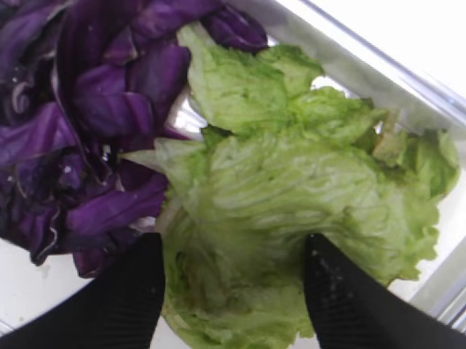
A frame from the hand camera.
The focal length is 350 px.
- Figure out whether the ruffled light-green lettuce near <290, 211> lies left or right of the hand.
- I'd say right.
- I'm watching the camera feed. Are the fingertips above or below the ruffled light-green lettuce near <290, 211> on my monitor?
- In the picture, the fingertips are below the ruffled light-green lettuce near <290, 211>.
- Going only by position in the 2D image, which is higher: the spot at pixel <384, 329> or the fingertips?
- The fingertips are higher in the 2D image.
